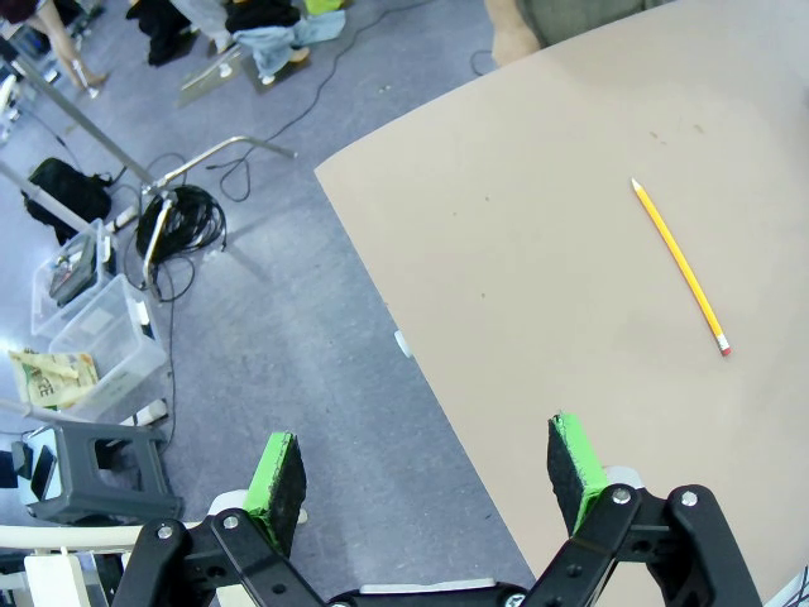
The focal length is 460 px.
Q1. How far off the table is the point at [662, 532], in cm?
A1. 25.4 centimetres

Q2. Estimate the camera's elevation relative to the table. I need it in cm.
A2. 36.0 centimetres

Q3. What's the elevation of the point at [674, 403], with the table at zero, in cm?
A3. 0.0 centimetres

